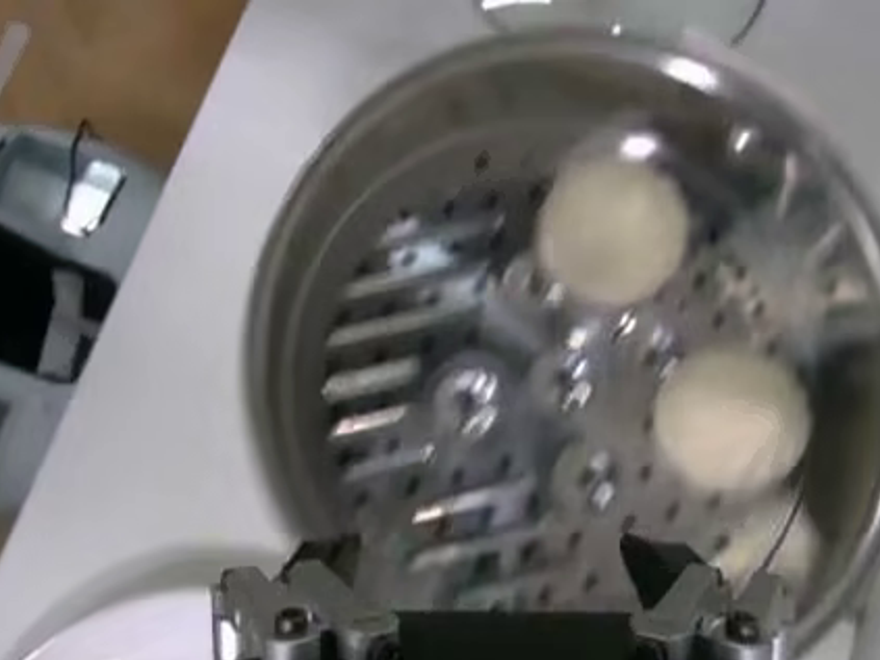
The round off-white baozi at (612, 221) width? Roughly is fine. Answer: Around 3 inches.
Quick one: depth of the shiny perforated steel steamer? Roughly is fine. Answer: Around 14 inches.
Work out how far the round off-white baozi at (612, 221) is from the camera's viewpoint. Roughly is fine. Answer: Around 13 inches.
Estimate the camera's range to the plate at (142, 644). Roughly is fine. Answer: Around 17 inches.
